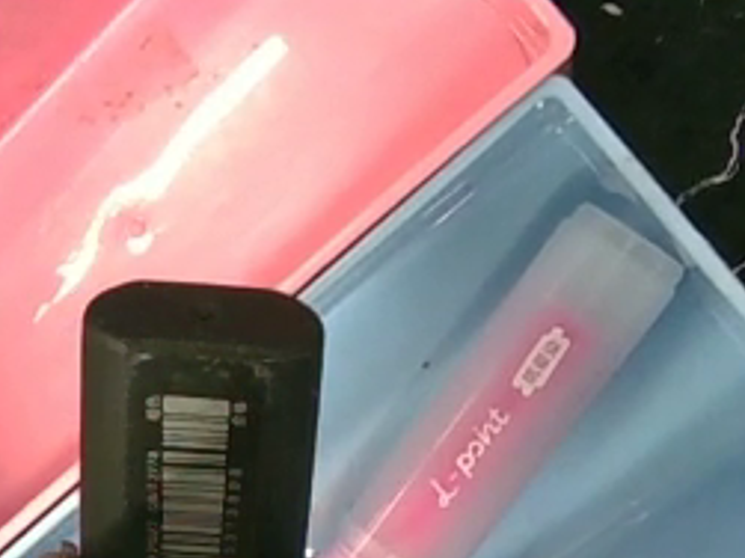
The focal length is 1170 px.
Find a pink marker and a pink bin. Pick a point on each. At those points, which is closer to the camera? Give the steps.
Pink marker: pixel (595, 289), depth ≈ 20.3 cm
Pink bin: pixel (206, 16), depth ≈ 22.4 cm
Depths: 20.3 < 22.4
Closer: pink marker
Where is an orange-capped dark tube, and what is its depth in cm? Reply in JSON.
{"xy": [200, 372], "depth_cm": 11.4}
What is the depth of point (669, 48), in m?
0.208
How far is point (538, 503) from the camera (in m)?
0.227
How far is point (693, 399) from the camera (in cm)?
21.6
